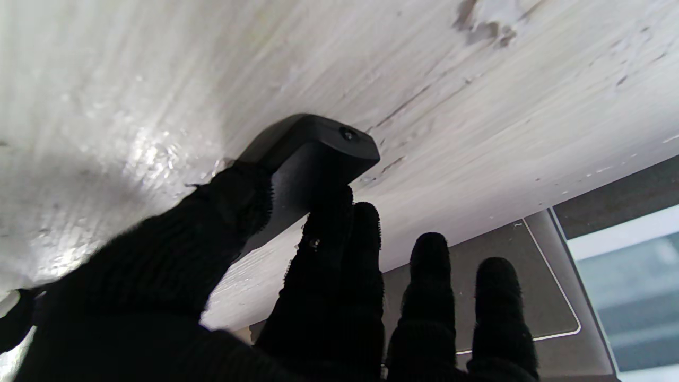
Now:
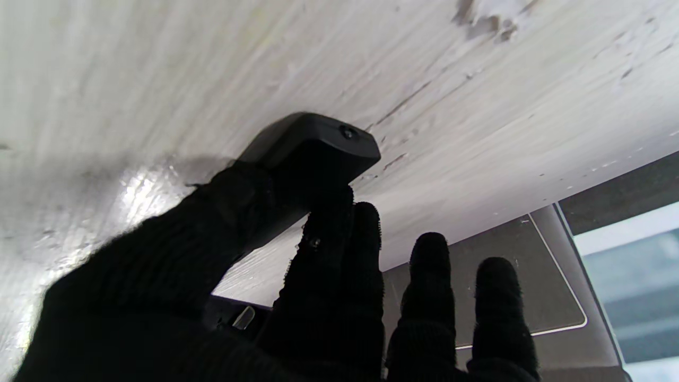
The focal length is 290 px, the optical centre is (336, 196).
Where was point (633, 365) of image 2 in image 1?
[627, 373]
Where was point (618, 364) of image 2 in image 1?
[612, 372]
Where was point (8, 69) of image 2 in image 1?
[10, 66]
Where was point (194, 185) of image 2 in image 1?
[193, 186]
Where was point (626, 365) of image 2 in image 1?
[620, 373]
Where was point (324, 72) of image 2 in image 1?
[325, 75]
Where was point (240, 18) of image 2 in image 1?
[244, 19]
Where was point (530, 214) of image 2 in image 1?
[525, 218]
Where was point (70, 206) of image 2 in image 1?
[67, 204]
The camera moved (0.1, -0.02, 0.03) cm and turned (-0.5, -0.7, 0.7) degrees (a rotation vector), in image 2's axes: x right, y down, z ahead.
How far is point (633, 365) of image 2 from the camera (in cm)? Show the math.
Match in image 1: (627, 373)
Lens distortion: too large to triangulate
Depth: about 32.1 cm
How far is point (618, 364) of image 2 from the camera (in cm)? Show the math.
Match in image 1: (612, 372)
Lens distortion: too large to triangulate
Depth: about 32.8 cm
